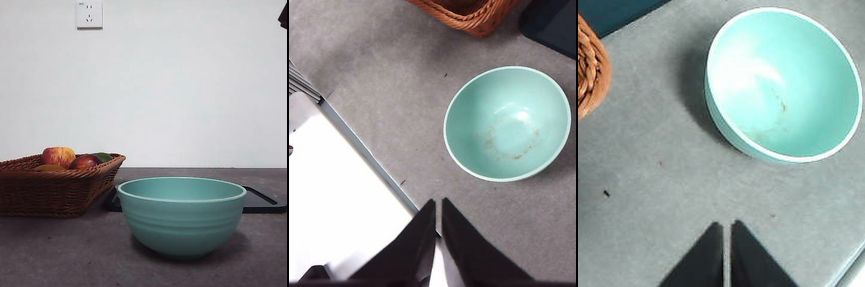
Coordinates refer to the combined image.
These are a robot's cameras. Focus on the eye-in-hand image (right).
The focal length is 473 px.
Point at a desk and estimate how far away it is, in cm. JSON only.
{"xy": [648, 216], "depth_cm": 32.4}
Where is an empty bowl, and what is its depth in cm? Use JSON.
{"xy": [783, 85], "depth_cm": 40.0}
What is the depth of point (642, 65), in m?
0.364
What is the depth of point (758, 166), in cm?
36.6
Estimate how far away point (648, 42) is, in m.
0.373
